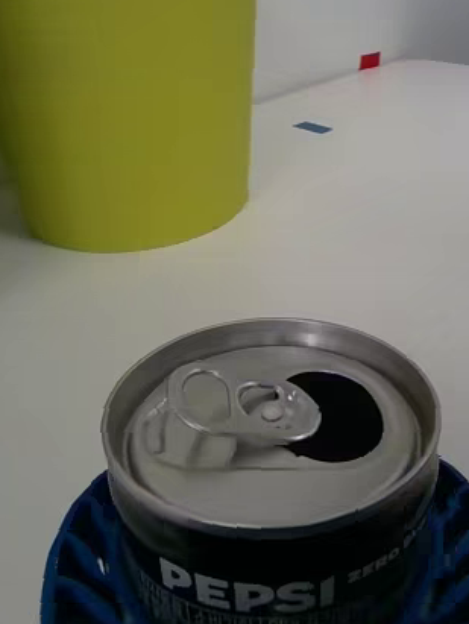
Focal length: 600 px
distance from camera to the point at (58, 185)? Looks like 35.1 cm.
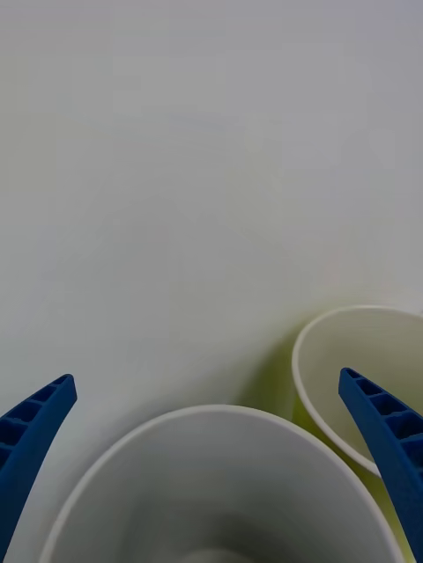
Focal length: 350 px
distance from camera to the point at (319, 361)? Looks like 37.7 cm.
